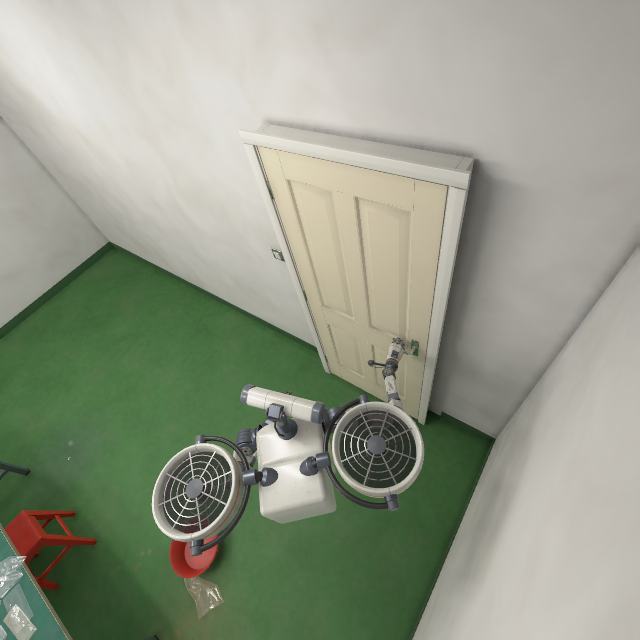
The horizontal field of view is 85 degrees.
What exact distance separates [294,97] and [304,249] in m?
0.674

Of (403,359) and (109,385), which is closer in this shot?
(403,359)

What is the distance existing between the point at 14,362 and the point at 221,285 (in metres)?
2.492

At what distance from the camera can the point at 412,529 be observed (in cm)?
223.5

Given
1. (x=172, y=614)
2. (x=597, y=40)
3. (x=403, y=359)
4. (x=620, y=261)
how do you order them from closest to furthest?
(x=597, y=40) → (x=620, y=261) → (x=403, y=359) → (x=172, y=614)

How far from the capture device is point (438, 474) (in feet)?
7.844

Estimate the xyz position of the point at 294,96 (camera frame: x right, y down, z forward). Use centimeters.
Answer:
(-9.1, -79.9, 125.2)

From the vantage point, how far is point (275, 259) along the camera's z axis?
226.8cm

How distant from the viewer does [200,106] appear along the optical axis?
1.581 meters

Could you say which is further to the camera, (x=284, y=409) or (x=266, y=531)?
(x=266, y=531)

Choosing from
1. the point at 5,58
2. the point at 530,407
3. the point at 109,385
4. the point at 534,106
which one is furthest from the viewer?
the point at 109,385

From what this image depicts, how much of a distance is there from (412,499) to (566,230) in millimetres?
1949

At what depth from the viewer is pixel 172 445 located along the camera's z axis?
2859mm

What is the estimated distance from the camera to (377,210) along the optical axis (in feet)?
4.218

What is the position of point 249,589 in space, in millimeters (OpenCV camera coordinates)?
(-444, 1697, 2205)

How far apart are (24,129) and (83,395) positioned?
8.207 feet

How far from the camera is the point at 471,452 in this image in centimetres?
243.3

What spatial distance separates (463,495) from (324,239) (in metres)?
1.903

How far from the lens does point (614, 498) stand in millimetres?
470

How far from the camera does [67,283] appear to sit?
4.325m

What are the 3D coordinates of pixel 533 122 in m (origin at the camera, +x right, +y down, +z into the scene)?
(0.545, -0.504, 0.894)

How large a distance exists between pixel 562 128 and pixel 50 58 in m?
2.649

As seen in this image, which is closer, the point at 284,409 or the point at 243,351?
the point at 284,409
